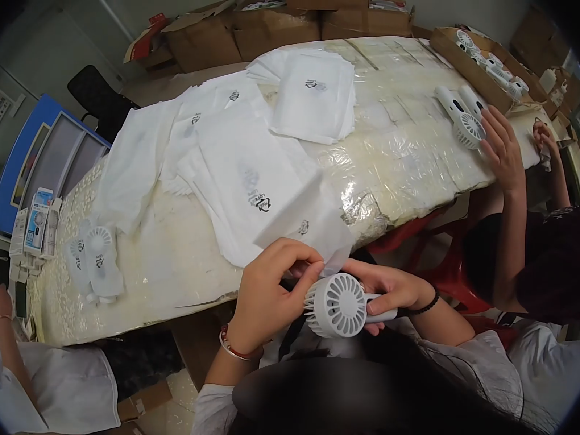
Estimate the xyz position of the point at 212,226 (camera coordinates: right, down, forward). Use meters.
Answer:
(-0.111, 0.013, 0.307)

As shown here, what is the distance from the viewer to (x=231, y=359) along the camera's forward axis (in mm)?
243

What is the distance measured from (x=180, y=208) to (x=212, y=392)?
0.971ft

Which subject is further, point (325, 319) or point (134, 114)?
point (134, 114)

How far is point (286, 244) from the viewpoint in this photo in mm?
234

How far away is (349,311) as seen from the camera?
7.48 inches

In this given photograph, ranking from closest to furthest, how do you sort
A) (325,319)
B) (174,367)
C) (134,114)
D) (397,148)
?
(325,319) → (397,148) → (134,114) → (174,367)

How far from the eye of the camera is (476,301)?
0.504m

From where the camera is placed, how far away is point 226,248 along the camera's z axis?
0.974ft

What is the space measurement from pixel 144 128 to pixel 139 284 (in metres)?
0.285

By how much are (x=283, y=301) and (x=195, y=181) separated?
0.748 feet

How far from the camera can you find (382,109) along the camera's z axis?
0.319 meters

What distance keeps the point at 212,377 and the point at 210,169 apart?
318 mm

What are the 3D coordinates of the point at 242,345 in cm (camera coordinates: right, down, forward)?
(-5.3, 14.3, 21.5)

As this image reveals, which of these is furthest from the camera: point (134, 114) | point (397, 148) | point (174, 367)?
point (174, 367)

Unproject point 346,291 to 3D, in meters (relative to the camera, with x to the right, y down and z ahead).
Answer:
(0.054, 0.070, 0.199)

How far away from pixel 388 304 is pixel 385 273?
0.042 meters

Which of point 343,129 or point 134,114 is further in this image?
point 134,114

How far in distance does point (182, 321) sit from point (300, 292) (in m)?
0.621

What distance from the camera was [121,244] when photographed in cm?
32.7

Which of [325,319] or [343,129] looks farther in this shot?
[343,129]

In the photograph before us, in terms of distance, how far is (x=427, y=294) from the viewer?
246 mm

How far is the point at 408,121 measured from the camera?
306 mm
